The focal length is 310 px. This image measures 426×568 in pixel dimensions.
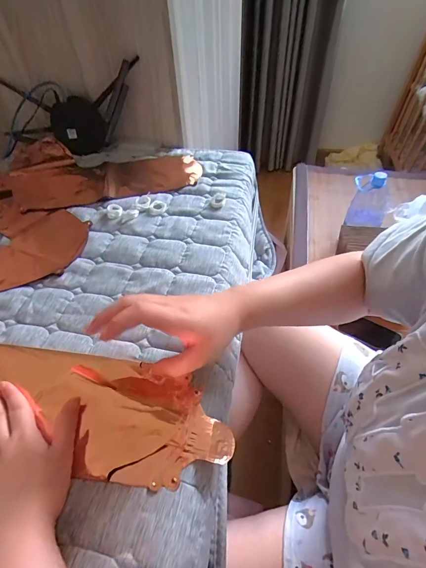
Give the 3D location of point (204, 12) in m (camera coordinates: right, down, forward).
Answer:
(-0.019, -0.617, 0.712)

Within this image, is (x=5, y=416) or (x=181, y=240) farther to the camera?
(x=181, y=240)

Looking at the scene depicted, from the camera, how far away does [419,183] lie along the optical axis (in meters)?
1.264

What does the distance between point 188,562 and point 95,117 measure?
74.2cm

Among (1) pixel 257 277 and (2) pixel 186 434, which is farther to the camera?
(1) pixel 257 277

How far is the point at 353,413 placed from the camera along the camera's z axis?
12.27 inches

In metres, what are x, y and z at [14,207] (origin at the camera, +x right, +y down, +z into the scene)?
(-0.374, -0.144, 0.590)

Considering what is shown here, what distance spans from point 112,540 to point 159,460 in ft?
0.232

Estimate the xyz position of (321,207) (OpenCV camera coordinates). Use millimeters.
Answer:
(372, -263, 1071)

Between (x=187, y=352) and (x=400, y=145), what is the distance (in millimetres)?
1840

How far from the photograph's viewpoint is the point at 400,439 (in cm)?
24.1

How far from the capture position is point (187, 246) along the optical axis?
1.659 ft

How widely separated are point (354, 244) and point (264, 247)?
8.83 inches

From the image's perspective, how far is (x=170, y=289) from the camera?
17.88 inches

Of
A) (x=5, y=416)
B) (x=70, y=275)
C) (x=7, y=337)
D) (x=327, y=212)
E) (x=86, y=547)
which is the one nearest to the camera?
(x=86, y=547)

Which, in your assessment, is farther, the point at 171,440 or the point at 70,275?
the point at 70,275

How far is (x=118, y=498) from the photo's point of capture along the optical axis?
29.3 centimetres

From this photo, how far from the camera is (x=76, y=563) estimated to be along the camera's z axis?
0.264m

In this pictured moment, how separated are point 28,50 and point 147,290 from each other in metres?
0.565

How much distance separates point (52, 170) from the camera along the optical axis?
65.5 cm

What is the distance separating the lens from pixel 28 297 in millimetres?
453

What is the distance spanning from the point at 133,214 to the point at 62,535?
1.445 feet

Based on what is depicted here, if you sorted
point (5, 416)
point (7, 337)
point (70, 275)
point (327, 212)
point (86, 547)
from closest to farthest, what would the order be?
point (86, 547) < point (5, 416) < point (7, 337) < point (70, 275) < point (327, 212)
